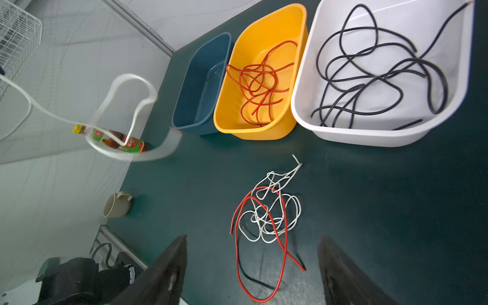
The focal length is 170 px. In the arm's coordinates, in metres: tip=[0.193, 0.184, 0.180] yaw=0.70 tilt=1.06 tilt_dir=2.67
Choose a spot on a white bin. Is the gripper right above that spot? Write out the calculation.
White bin: pixel (415, 18)
Going straight down, the gripper lands at: (325, 244)
Offset right in the image ≈ 0.181 m
Offset up in the image ≈ 0.277 m
Image right, in the arm's axes = (cos(yaw), sin(yaw)) = (cos(0.70), sin(0.70)) = (0.765, 0.644)
Image up, in the arm's axes = (-sin(yaw), cos(yaw)) = (-0.644, 0.765)
Move = offset right × image right + offset up × image up = 0.181 × (0.765, 0.644) + 0.277 × (-0.644, 0.765) = (-0.040, 0.328) m
Goal = tip + move = (0.193, 0.184) + (-0.040, 0.328) = (0.153, 0.512) m
Length of the move = √((-0.040)² + 0.328²) = 0.330 m
Lined up (within 0.02 m)? 0.330 ≥ 0.02, so no
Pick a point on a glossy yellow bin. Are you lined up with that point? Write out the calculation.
Glossy yellow bin: pixel (282, 26)
Going straight down, the gripper lands at: (325, 244)
Offset right in the image ≈ -0.005 m
Offset up in the image ≈ 0.388 m
Image right, in the arm's axes = (cos(yaw), sin(yaw)) = (cos(0.70), sin(0.70)) = (0.765, 0.644)
Image up, in the arm's axes = (-sin(yaw), cos(yaw)) = (-0.644, 0.765)
Move = offset right × image right + offset up × image up = -0.005 × (0.765, 0.644) + 0.388 × (-0.644, 0.765) = (-0.254, 0.294) m
Goal = tip + move = (0.193, 0.184) + (-0.254, 0.294) = (-0.061, 0.478) m
Length of the move = √((-0.254)² + 0.294²) = 0.389 m
Lined up (within 0.02 m)? 0.389 ≥ 0.02, so no
